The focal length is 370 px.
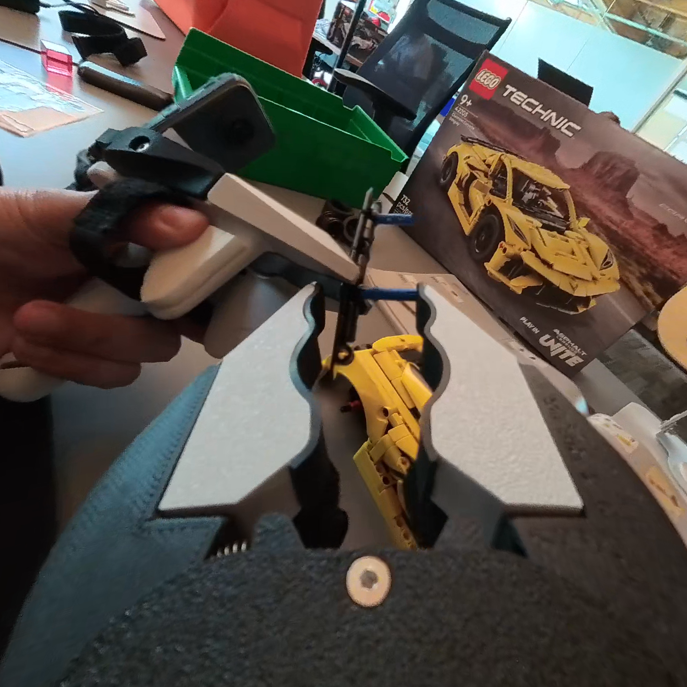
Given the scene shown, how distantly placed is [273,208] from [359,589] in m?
0.119

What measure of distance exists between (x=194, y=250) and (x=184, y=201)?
2.3 cm

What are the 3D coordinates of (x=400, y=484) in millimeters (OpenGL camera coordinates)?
(36, -83, -222)

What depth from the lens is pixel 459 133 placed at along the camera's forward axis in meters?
0.508

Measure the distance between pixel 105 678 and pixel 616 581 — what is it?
0.066 meters

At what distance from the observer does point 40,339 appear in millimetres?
155

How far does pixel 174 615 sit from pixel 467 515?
47 millimetres

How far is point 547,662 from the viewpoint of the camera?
0.042 m

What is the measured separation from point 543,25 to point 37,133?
204.21 inches

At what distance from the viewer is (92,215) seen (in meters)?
0.138

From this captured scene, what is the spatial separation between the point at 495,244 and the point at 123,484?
1.735ft

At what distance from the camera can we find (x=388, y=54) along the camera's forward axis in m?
1.190

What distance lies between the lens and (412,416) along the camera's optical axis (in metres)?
0.241

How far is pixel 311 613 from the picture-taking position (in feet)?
0.160

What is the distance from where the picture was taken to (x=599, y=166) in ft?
1.321

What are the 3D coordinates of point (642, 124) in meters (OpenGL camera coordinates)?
(2.754, 2.013, -3.052)

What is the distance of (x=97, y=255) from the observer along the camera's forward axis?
0.139 m

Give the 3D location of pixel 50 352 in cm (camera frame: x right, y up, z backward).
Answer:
(-11.8, -0.3, -16.3)
